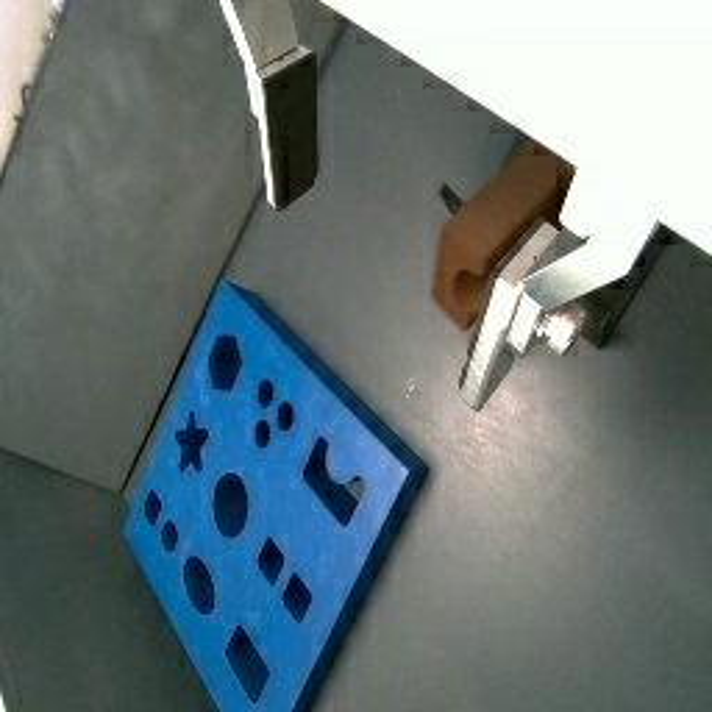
1. Is the surface at column 324, row 187 less than 40 inches out from the lens? Return a boolean.
true
2. How far off is the surface at column 248, row 282 from the surface at column 324, row 187?
4.4 inches
3. what depth is the surface at column 123, row 59 at
15.9 inches
4. The surface at column 671, row 680 — depth?
10.6 inches
